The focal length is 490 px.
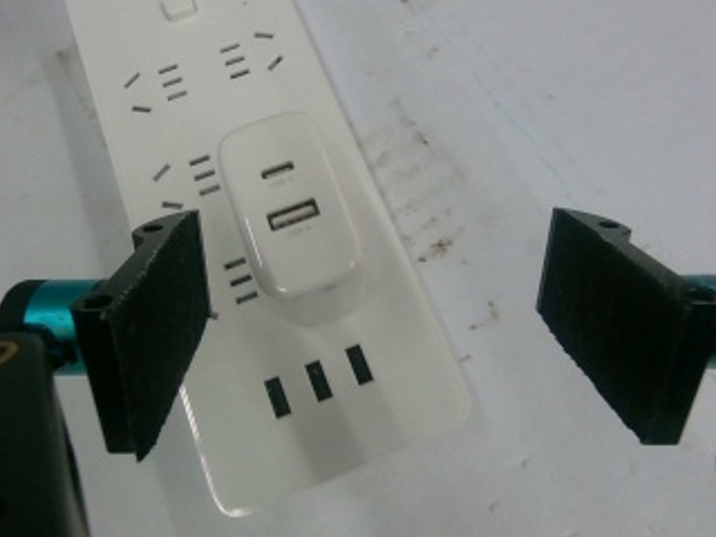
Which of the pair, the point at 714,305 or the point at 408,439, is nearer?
the point at 714,305

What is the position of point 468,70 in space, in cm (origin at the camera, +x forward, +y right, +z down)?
(22.4, 5.0, -9.0)

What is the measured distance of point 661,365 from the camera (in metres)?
0.079

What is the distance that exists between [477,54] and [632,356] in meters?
0.181

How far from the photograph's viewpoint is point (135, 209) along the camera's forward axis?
17.0cm

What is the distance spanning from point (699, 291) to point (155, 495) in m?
0.176

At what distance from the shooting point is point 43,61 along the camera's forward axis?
8.61 inches

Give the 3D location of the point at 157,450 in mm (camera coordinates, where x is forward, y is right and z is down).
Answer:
(176, -74, 68)

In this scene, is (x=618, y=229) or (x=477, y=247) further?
(x=477, y=247)

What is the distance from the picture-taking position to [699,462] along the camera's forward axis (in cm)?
18.2

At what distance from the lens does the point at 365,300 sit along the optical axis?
16.3cm

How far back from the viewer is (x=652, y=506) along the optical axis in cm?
17.7

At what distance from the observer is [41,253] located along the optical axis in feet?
0.638

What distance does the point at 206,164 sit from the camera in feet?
0.574

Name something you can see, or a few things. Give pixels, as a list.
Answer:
- charger [294, 220]

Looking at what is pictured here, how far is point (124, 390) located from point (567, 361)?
6.50 inches

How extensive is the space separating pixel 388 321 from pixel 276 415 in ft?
0.153

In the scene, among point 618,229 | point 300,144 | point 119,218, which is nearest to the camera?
point 618,229
